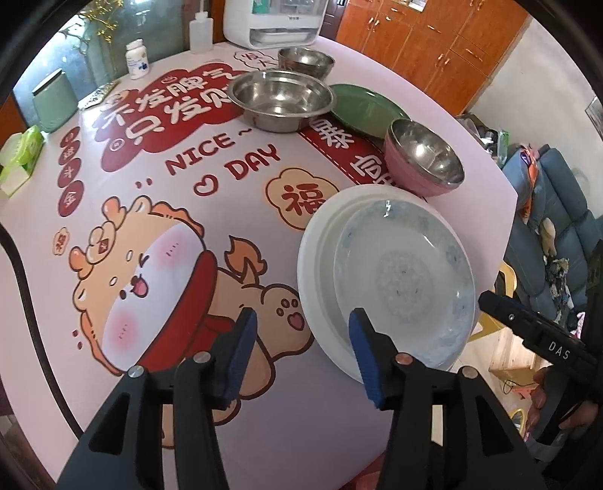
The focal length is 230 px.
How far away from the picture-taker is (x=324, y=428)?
168 mm

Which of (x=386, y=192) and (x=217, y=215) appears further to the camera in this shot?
(x=386, y=192)

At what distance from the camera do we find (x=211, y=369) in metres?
0.070

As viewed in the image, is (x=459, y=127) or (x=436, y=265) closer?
(x=436, y=265)

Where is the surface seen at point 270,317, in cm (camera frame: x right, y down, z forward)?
(-2.6, 5.4, 19.9)

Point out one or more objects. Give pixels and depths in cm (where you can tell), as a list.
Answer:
- bottle [199,29]
- small steel bowl [305,62]
- green plate [365,109]: 34.9 cm
- white appliance [274,19]
- round table [150,225]: 20.7 cm
- pale blue patterned plate [407,279]: 23.6 cm

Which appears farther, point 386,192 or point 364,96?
point 364,96

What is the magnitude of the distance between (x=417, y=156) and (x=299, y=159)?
17.0 cm

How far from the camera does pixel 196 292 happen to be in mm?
194

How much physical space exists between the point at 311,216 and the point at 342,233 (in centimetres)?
4.6

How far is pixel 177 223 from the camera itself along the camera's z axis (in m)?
0.214

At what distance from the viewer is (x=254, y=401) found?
0.551 ft

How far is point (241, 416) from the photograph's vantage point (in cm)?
16.0

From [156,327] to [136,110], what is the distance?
14.70 inches

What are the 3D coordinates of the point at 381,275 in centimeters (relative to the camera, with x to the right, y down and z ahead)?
(8.4, 2.1, 22.9)

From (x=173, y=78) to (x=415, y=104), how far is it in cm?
56.3

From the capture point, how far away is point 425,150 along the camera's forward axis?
0.274m

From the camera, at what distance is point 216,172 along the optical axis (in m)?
0.246
